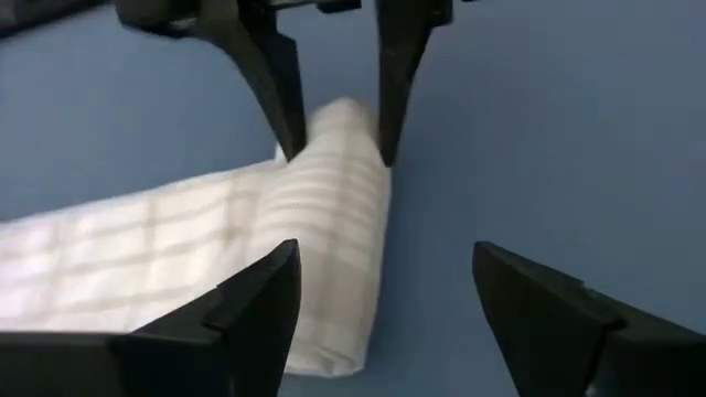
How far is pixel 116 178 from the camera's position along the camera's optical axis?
0.27 m

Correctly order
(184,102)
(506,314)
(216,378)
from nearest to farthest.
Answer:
(216,378)
(506,314)
(184,102)

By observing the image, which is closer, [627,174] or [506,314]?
[506,314]

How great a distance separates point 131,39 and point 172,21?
11.16 inches

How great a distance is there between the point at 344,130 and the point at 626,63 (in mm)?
176

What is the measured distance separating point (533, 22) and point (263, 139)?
20.9cm

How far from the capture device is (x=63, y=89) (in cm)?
36.8

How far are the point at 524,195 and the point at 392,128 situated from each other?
0.08 metres

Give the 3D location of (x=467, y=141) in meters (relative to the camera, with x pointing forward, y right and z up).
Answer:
(0.211, 0.066, 0.036)

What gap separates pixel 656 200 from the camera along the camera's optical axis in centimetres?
16.7

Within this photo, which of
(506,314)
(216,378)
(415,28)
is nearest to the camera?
(216,378)

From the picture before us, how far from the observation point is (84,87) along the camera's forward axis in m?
0.36

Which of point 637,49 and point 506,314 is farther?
point 637,49

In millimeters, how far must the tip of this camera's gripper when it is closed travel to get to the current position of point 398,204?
94

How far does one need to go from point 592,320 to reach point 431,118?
0.594ft

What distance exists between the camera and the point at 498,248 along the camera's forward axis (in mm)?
99

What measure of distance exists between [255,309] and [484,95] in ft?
0.68

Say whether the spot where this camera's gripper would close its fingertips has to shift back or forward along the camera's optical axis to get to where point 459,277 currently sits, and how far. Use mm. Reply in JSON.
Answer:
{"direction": "forward", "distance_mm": 61}

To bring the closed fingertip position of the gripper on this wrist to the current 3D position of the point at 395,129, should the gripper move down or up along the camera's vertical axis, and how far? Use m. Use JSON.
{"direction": "up", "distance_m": 0.057}

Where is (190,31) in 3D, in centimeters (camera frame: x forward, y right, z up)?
(17.8, -8.3, 8.6)

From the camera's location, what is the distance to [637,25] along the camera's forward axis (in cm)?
22.7

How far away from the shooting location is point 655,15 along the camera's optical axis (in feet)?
0.74

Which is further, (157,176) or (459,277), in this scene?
(157,176)

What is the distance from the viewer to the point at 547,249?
16.7 cm

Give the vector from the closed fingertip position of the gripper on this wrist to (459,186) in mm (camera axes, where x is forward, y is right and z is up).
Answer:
(87, 47, 28)

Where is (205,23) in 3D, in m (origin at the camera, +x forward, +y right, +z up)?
(0.173, -0.073, 0.087)

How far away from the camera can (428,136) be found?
0.22m
